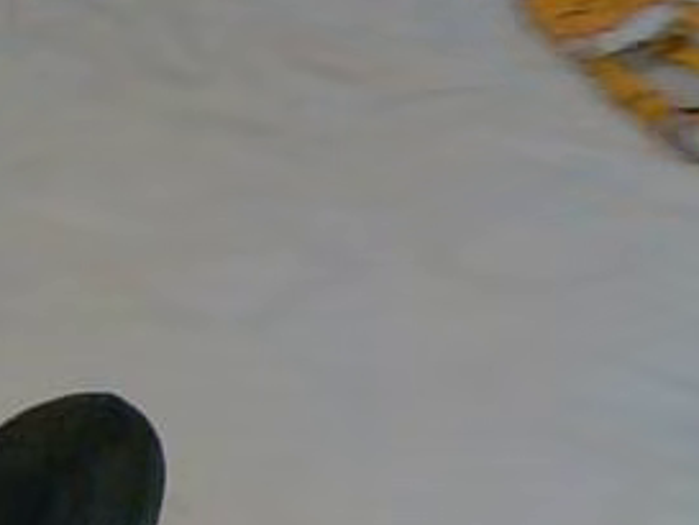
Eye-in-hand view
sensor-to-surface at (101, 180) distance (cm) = 68.4
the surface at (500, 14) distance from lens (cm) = 88.9
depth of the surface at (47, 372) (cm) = 50.4
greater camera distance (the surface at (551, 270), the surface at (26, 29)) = surface at (26, 29)
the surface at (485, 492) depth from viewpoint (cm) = 41.2
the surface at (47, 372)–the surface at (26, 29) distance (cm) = 52.0
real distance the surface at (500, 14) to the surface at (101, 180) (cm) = 38.4
